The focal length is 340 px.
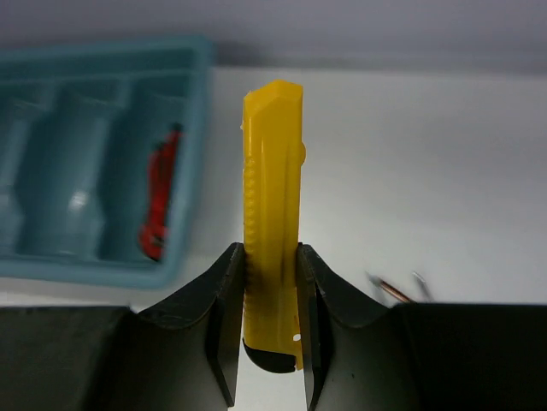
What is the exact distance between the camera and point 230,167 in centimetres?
45.6

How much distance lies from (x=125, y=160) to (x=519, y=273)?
18.80 inches

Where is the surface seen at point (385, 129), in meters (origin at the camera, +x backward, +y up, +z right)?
(-0.426, 0.094, 0.146)

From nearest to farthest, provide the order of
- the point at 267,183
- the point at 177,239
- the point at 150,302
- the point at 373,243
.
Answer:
the point at 267,183, the point at 177,239, the point at 373,243, the point at 150,302

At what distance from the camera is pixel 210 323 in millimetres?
70

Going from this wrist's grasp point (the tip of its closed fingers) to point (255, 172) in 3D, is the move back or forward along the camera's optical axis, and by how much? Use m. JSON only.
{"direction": "back", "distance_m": 0.023}

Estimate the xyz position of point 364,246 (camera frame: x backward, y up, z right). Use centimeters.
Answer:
(-39.0, -4.9, 10.9)

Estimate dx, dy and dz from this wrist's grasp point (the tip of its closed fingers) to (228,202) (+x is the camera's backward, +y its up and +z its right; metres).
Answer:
(-0.292, 0.023, -0.055)

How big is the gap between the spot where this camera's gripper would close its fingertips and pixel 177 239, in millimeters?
214

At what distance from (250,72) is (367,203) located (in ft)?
0.85

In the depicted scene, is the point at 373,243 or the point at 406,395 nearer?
the point at 406,395

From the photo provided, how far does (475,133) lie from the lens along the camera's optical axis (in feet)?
1.32

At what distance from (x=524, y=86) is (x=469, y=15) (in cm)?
12.9

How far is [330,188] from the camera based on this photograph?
1.374ft

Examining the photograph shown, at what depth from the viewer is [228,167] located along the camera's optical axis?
1.498 ft

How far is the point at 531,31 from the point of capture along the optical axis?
35.3 cm

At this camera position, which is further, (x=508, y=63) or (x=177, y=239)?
(x=508, y=63)

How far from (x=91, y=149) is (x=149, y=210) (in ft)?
0.46

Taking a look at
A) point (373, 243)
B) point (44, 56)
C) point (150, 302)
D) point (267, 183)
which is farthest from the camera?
point (44, 56)

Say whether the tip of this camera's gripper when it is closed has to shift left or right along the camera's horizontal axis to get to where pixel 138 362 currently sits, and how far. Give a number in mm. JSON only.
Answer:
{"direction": "left", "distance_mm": 16}

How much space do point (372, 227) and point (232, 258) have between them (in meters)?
0.30

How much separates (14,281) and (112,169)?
228mm

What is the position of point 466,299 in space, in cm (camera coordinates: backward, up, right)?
(-35.2, -10.0, 20.7)

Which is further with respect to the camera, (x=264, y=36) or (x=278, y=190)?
(x=264, y=36)

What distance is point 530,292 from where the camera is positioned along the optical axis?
13.47 inches

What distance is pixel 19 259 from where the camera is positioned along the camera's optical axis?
0.39 m

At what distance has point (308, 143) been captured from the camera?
1.453 feet
